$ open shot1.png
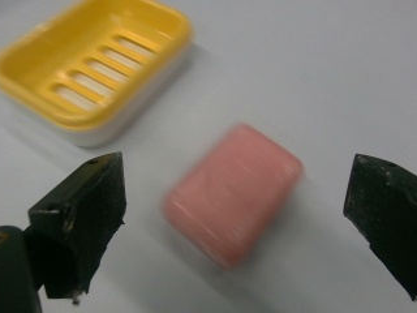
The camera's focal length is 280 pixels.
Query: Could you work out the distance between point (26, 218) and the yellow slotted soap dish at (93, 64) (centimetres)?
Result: Just about 12.4 cm.
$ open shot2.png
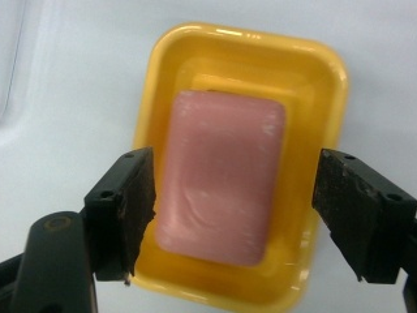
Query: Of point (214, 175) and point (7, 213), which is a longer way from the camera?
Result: It would be point (7, 213).
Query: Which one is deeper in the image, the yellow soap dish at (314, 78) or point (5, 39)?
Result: Point (5, 39).
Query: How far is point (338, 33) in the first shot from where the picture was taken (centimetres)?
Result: Somewhere near 27.8 cm.
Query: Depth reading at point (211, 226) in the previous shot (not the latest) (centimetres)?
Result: Maybe 14.6 cm.
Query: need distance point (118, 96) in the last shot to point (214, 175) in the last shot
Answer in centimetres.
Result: Roughly 8.5 cm in a straight line.
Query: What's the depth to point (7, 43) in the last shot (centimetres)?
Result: Estimated at 17.7 cm.
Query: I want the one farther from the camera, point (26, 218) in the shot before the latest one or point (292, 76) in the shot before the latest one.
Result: Point (292, 76) in the shot before the latest one lies farther out.
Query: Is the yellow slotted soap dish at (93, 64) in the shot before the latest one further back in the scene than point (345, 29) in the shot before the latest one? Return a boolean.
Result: false
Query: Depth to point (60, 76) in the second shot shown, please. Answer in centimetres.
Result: It's roughly 17.5 cm from the lens.
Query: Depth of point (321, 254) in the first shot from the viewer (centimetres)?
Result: 17.1 cm from the camera.
